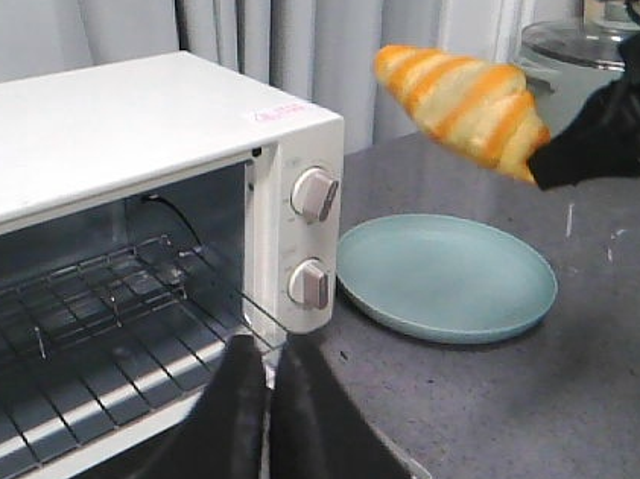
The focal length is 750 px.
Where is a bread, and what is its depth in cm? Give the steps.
Pixel: (461, 108)
Edge pixels: (445, 147), (475, 57)
Span in pixels = sqrt((475 - 445)**2 + (147 - 57)**2) = 95 px
True span ~ 5.9 cm
Depth = focal length * true span / span in pixels = 750 * 5.9 / 95 = 46.6 cm
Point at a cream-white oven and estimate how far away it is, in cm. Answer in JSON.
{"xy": [58, 168], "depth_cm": 42.9}
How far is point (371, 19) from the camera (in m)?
0.901
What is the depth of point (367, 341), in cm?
61.9
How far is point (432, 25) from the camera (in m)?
0.994
